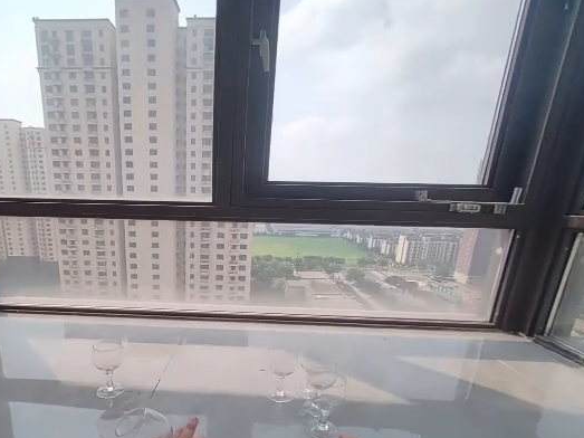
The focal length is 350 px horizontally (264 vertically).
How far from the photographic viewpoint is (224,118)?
93.6cm

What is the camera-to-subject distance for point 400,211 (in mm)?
1148

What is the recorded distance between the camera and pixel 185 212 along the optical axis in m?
1.123

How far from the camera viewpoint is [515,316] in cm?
112.7

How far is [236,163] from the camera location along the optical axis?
37.98 inches

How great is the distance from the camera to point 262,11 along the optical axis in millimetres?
964

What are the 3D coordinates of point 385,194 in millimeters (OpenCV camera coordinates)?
(258, -88, 1079)

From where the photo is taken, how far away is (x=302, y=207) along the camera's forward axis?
42.54 inches

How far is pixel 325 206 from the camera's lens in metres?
1.122

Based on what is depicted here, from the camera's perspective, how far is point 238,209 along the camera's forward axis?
98.6 centimetres

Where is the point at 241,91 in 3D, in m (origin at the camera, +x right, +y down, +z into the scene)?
(-0.137, -0.429, 0.950)

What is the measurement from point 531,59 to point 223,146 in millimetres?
800

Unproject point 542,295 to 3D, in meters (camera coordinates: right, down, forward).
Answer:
(0.699, 0.296, 1.094)
